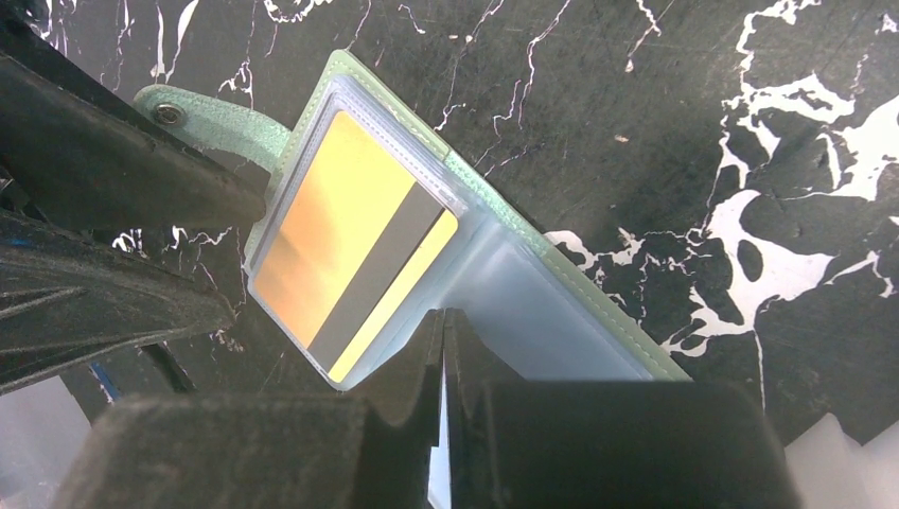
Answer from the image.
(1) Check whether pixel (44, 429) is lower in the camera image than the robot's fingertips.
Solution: Yes.
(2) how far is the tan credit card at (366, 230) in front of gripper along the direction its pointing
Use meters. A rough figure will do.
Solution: 0.02 meters.
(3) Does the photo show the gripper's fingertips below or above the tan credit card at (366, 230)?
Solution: Below.
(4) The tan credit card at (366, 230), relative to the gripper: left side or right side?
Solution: Left.
